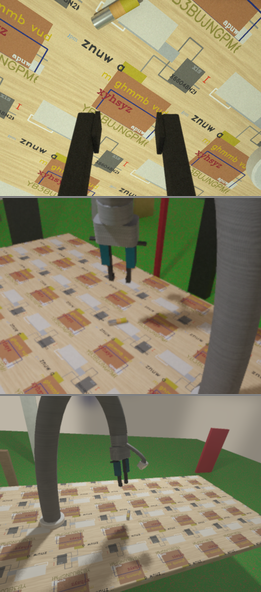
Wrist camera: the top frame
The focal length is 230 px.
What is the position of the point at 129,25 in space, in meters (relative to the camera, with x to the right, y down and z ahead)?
(-0.002, -0.078, 0.245)

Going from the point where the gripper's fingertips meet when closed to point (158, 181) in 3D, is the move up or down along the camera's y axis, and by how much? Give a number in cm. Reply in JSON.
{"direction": "down", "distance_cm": 11.9}

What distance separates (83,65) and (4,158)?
19.0cm

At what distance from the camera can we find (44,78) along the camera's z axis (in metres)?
0.272

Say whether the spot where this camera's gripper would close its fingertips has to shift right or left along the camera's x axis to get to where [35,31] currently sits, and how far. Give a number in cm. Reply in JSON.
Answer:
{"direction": "left", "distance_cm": 10.2}

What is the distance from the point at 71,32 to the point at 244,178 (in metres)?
0.330

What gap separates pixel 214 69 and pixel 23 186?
12.93 inches

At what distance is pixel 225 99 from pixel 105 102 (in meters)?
0.153

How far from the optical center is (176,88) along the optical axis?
0.922ft

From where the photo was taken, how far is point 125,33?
0.816 ft

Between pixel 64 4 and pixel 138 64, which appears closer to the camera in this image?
pixel 64 4

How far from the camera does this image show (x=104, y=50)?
0.258 metres

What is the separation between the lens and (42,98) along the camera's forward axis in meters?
0.285

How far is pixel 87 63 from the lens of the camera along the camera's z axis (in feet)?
0.868

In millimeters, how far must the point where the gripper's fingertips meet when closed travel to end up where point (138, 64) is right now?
157

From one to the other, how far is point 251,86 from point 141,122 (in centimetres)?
14.4

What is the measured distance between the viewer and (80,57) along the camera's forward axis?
26.1 centimetres

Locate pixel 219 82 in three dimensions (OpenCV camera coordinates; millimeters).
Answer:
(108, -19, 278)

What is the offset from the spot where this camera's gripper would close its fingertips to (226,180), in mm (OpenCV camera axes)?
(151, 117, 239)

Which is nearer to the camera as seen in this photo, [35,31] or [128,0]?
[128,0]

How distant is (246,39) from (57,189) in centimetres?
34.1

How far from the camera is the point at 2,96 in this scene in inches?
11.13

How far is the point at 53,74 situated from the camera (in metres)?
0.270

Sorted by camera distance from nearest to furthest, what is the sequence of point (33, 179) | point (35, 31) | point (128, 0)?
point (128, 0) < point (35, 31) < point (33, 179)

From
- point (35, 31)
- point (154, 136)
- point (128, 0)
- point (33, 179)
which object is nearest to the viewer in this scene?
point (128, 0)

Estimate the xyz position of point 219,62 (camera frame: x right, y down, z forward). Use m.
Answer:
(0.104, -0.041, 0.266)

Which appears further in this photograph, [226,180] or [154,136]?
[226,180]
